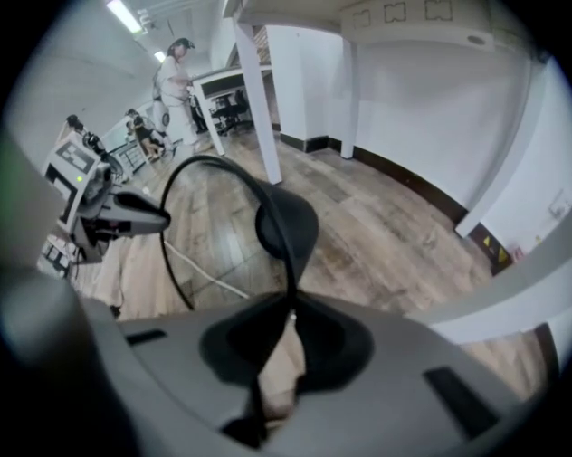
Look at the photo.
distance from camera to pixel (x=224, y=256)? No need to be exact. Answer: 43 centimeters
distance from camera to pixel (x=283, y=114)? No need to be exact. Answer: 89 centimeters
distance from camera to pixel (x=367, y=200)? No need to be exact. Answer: 50 centimeters
